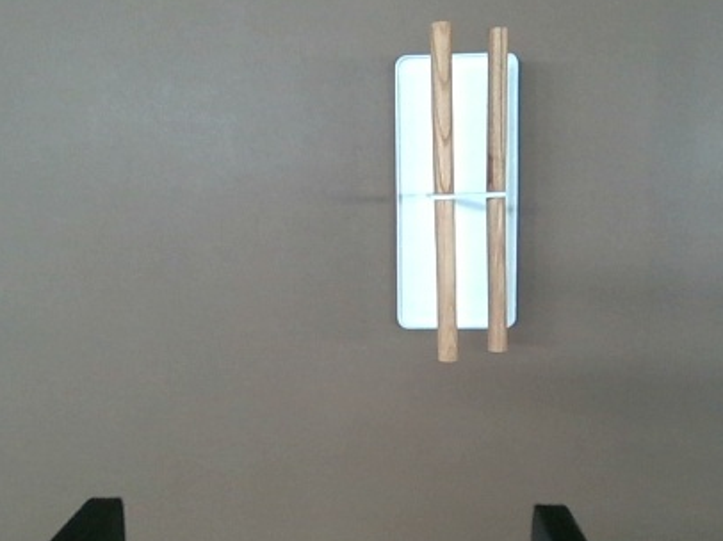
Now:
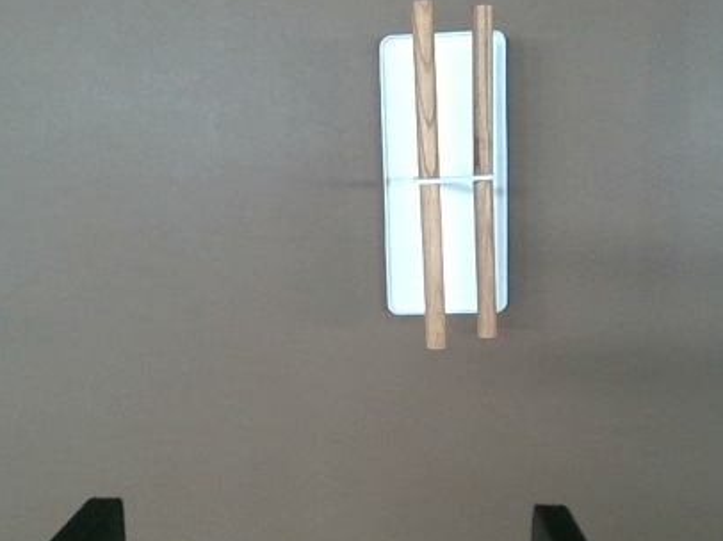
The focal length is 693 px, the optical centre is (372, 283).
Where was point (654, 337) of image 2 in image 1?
[660, 355]
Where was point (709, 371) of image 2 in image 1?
[714, 389]
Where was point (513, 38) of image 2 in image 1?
[526, 60]
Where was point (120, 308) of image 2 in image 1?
[133, 316]
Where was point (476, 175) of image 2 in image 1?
[489, 192]
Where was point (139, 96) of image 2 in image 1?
[159, 109]
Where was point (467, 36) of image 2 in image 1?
[483, 57]
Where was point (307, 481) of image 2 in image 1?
[314, 492]
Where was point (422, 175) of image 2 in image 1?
[438, 190]
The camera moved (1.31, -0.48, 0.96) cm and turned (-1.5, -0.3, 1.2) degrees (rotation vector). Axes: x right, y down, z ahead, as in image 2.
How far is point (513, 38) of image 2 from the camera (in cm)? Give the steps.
Match in image 1: (526, 60)
Lens distortion: small
Without the rotation = (526, 60) rotated by (1.5, 0.3, -1.2) degrees = (526, 36)
Shift in x = 526 − 513 = 13 px
Pixels from centre = 526 − 372 = 154 px
Depth = (focal length × move right − pixels from centre × move ahead) / shift = (693 × 1.31 − 154 × 0.96) / 13 = (907.83 − 147.84) / 13 = 759.99 / 13 = 58.5 cm
